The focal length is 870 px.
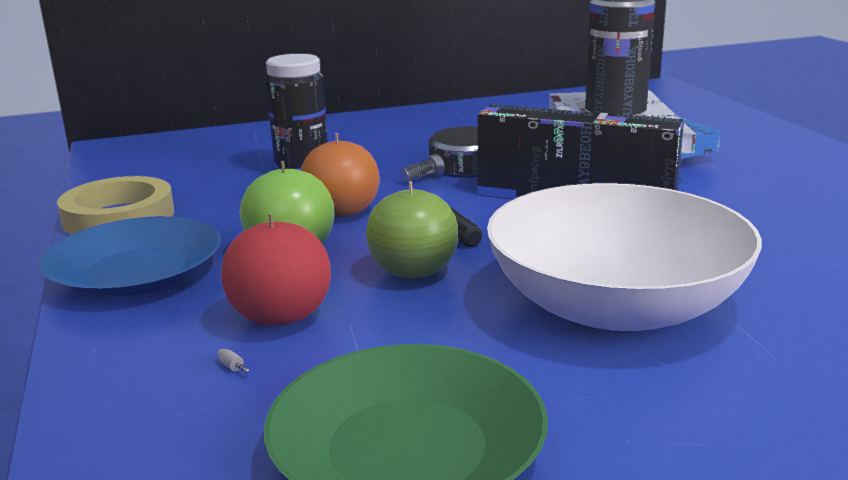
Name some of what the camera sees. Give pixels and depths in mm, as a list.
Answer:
- plate (130, 254): 766 mm

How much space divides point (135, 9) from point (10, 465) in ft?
2.475

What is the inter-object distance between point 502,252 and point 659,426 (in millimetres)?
162

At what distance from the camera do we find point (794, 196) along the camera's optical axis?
86.1 centimetres

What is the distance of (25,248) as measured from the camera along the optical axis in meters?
3.118

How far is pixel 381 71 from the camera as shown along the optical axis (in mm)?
1243

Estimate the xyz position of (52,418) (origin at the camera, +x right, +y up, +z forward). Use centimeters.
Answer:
(-23.4, -11.2, 54.7)

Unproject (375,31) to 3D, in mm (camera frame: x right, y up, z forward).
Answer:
(-68, 292, 1218)

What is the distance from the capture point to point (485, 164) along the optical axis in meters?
0.870

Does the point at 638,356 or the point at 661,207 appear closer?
the point at 638,356

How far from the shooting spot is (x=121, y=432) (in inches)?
20.91

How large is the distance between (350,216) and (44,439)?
1.258 feet

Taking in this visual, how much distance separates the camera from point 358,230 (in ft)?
2.665

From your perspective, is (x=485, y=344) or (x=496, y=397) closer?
(x=496, y=397)

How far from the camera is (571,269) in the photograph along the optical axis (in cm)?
70.9

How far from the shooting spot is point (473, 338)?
2.045ft

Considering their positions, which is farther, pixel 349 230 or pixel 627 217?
pixel 349 230

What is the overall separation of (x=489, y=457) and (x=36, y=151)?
4.206m
